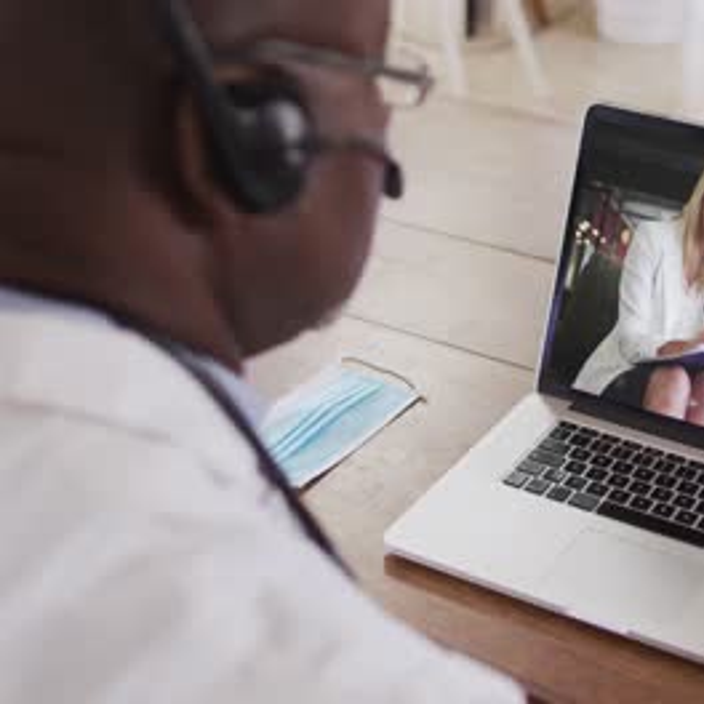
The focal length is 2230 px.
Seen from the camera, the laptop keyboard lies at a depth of 5.7ft.
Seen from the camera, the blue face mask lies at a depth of 6.1ft.
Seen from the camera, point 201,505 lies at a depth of 4.1ft.
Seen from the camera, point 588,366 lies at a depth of 6.1ft.
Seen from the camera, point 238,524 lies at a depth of 4.1ft.
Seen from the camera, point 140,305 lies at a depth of 4.2ft.
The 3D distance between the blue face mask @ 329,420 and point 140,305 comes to 1.8ft.
